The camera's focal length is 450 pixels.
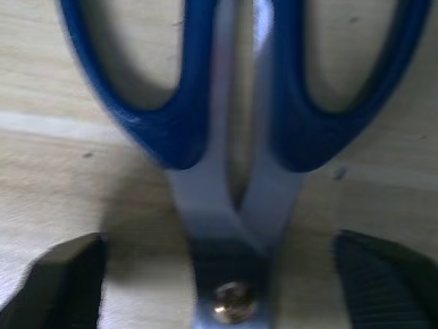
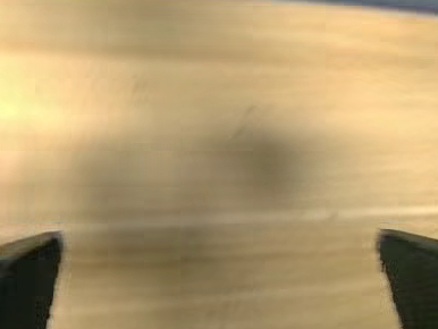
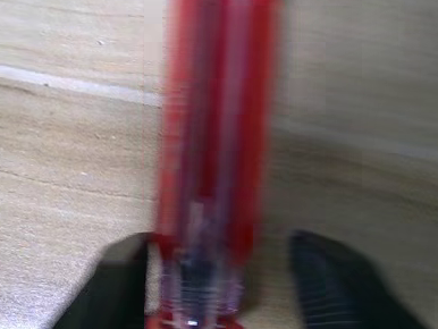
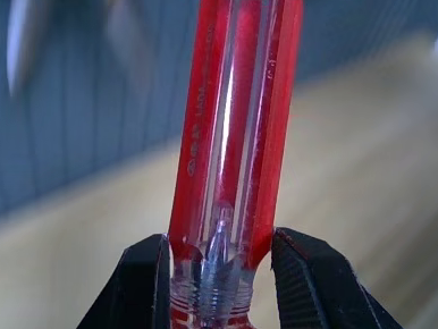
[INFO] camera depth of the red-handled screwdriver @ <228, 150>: 10.1 centimetres
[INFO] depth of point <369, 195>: 42.3 centimetres
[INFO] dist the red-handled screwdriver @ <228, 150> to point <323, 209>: 30.9 centimetres
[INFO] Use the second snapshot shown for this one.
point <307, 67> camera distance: 21.0 centimetres
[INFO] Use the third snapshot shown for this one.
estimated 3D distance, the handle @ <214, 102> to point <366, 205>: 4.4 centimetres
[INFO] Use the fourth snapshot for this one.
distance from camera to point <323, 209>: 39.5 centimetres
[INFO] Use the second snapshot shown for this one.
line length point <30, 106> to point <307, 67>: 12.1 centimetres
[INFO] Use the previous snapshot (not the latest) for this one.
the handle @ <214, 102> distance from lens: 10.4 centimetres
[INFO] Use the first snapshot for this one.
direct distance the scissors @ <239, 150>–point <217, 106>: 1.1 centimetres
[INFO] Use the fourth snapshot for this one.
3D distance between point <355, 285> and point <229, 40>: 5.9 centimetres
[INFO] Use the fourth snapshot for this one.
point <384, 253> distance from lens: 37.0 centimetres
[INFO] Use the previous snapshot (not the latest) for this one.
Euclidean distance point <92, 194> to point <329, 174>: 5.9 centimetres
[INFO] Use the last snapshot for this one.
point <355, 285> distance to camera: 7.7 centimetres
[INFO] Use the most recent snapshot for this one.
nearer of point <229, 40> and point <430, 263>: Point <229, 40>
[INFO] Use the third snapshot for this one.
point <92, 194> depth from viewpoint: 11.1 centimetres
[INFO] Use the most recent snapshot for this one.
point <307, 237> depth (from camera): 9.9 centimetres
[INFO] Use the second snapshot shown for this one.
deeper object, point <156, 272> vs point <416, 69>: Point <416, 69>
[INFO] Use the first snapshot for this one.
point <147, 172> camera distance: 10.1 centimetres
